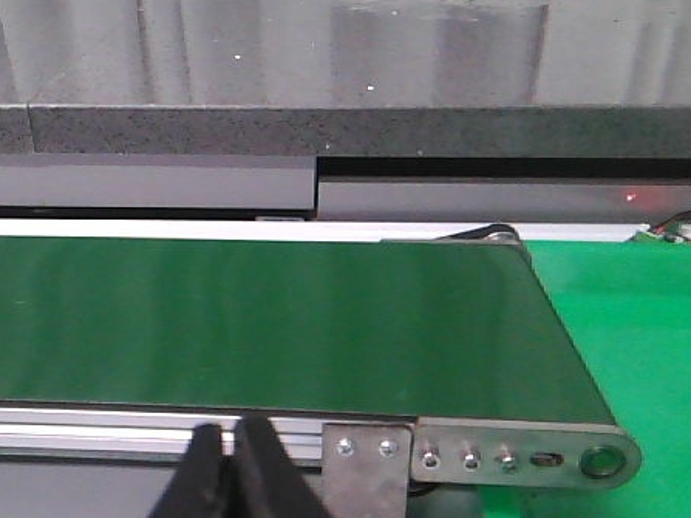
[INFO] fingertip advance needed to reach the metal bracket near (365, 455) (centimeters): 14.0
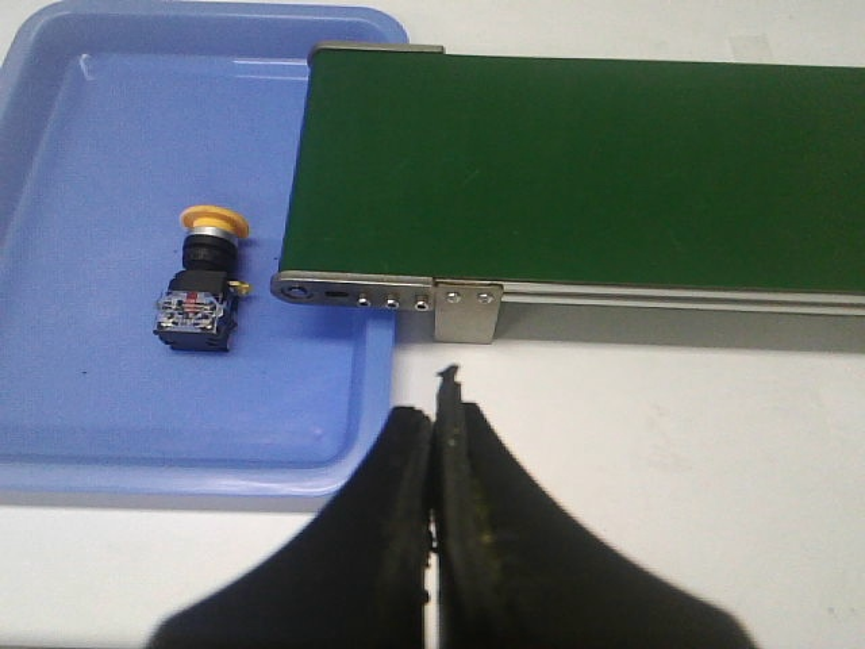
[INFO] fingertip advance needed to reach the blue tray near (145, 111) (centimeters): 36.2
